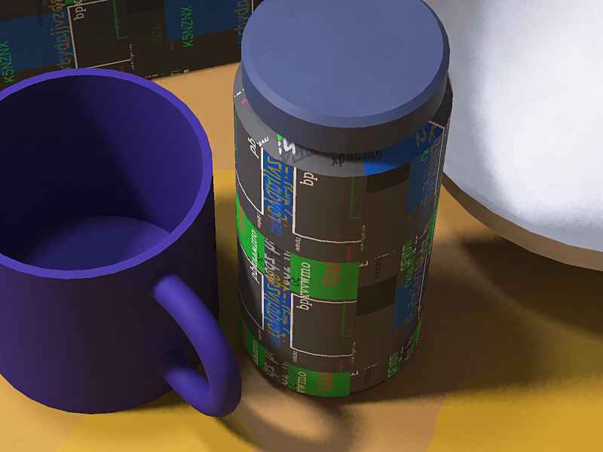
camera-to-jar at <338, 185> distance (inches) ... 17.3
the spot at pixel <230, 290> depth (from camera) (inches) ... 22.2
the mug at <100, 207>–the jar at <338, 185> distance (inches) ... 6.2
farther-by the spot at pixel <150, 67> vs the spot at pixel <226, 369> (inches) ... 5.4
